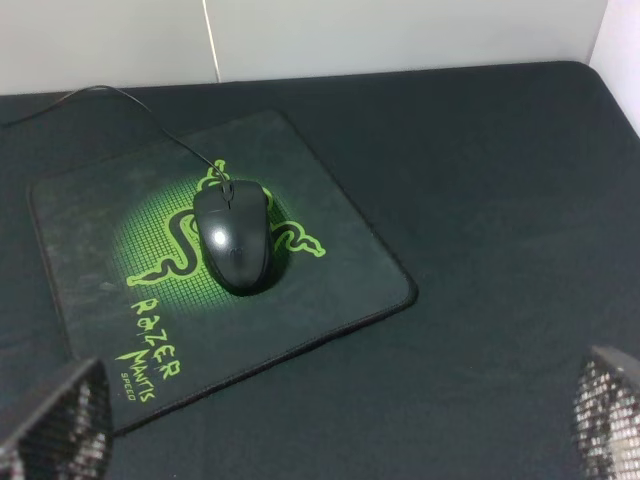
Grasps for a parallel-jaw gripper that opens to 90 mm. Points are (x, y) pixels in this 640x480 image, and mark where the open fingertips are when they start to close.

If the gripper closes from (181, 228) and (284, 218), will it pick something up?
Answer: Yes

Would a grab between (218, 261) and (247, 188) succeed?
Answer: No

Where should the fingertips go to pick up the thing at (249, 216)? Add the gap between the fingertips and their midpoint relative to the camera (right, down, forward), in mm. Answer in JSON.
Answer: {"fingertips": [[186, 247], [285, 228]], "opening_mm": 78, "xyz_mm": [-64, -5, 475]}

